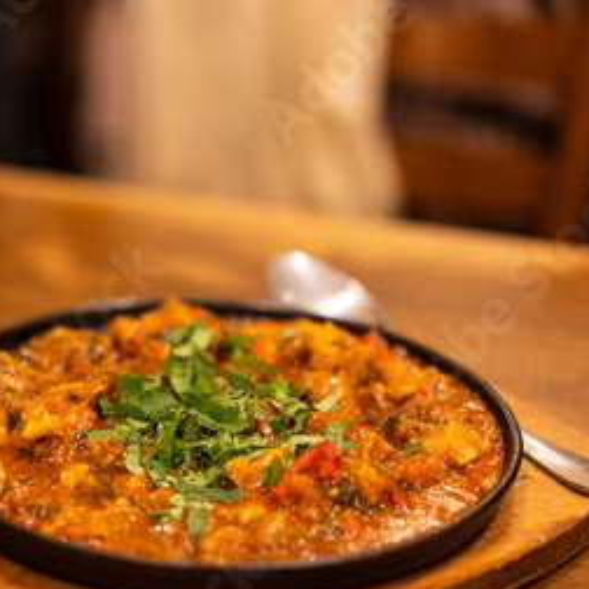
- I need to know which is nearer the camera, the metal spoon at (x=365, y=309) or the chopped green herb garnish at (x=209, y=421).
- the chopped green herb garnish
- 40 millimeters: is the chopped green herb garnish at (x=209, y=421) wider than that?
- yes
